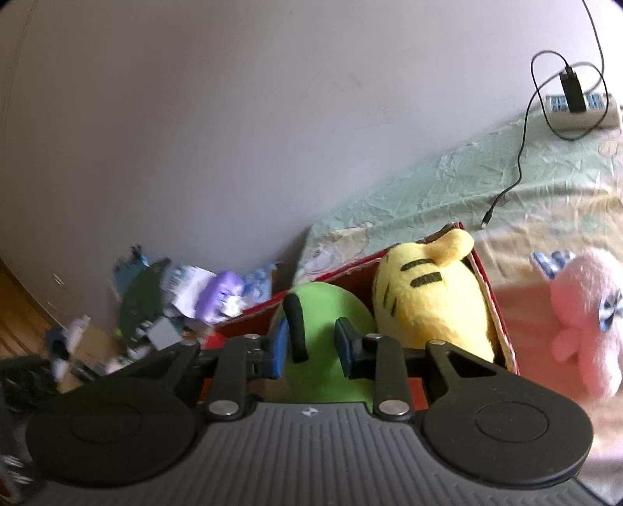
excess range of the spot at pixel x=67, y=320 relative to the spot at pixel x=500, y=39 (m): 1.081
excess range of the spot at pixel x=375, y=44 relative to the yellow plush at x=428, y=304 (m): 0.300
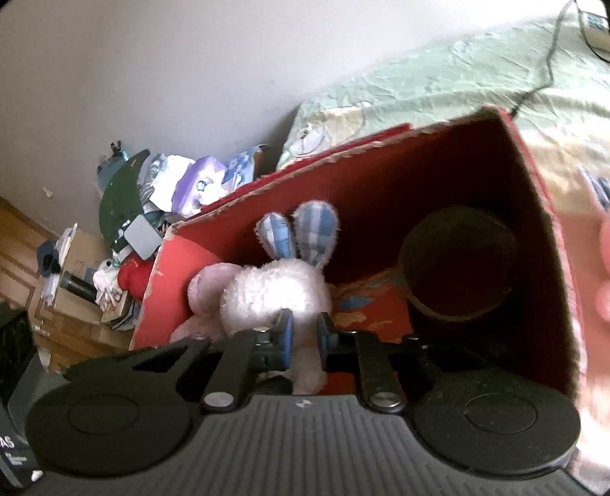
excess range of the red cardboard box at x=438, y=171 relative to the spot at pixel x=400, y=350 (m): 0.071
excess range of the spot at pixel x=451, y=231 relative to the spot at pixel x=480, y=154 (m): 0.051
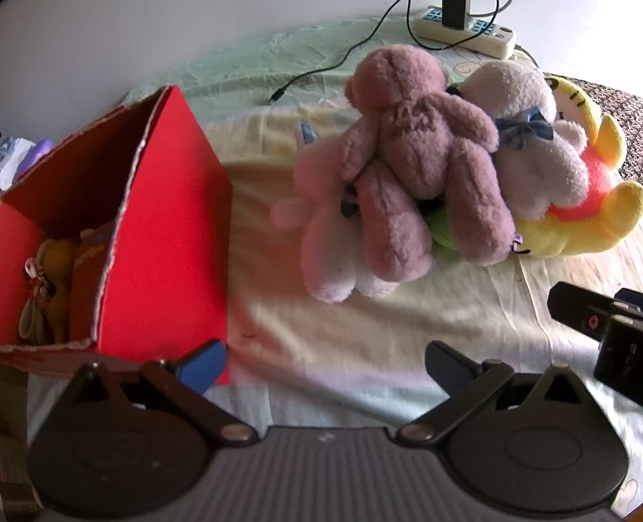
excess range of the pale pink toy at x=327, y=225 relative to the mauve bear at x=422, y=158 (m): 0.035
